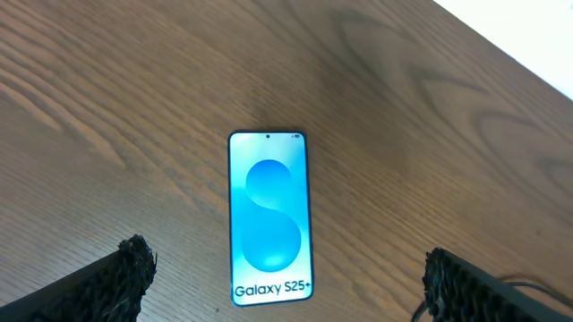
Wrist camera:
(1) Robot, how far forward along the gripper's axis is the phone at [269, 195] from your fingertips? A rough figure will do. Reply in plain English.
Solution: Along the gripper's pointing direction, the phone at [269, 195] lies ahead of the fingertips by 16 cm.
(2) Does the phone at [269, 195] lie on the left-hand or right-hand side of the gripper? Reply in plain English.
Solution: The phone at [269, 195] is positioned to the gripper's left.
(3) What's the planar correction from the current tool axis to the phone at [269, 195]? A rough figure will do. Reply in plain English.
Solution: To line the gripper up with the phone at [269, 195] in its own frame, it should move 2 cm left and 7 cm down.
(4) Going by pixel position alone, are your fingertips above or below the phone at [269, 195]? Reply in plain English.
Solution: In the shot, the fingertips are below the phone at [269, 195].
